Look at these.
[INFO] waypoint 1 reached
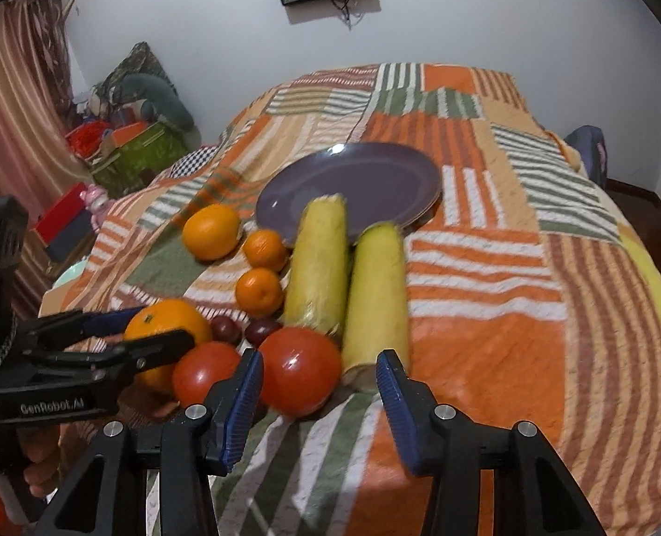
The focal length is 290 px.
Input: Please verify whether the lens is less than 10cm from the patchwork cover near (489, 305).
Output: Nope.
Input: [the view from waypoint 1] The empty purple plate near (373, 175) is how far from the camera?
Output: 29.8cm.
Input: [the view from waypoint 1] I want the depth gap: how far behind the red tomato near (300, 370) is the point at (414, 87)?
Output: 35.2cm.
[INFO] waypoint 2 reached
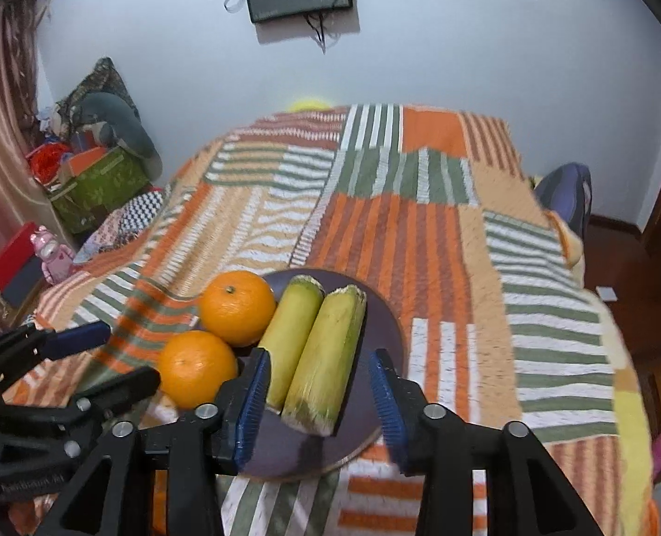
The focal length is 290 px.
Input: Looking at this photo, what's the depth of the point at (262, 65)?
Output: 97.8cm.
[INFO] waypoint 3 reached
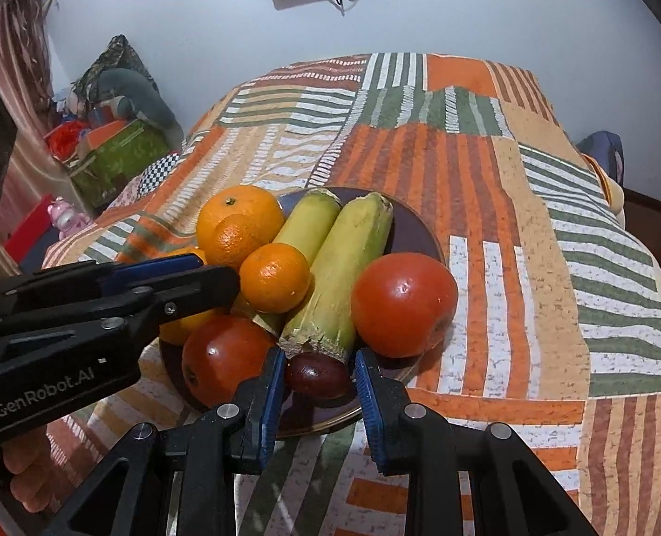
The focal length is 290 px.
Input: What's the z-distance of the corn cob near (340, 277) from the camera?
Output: 14.1cm.
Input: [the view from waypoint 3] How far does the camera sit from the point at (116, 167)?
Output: 104.1cm.
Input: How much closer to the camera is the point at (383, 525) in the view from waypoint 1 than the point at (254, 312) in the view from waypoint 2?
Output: 13.7cm.
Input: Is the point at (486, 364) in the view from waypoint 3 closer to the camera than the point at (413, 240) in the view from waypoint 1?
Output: Yep.
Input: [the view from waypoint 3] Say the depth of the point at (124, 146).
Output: 106.5cm.
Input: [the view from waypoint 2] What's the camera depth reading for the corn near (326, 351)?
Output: 18.8cm.
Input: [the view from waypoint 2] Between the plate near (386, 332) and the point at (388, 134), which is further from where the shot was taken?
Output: The point at (388, 134).
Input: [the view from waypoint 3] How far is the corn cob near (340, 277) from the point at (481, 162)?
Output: 21.6cm.
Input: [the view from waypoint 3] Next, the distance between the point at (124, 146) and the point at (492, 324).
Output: 157.8cm.
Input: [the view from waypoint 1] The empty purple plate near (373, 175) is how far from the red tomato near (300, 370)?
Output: 23.6cm.
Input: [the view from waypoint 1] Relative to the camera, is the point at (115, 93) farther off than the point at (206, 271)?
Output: Yep.
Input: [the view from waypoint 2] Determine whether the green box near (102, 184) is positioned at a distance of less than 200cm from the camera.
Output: Yep.
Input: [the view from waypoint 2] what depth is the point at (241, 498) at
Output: 13.9cm.
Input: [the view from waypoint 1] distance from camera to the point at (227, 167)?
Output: 37.8cm.
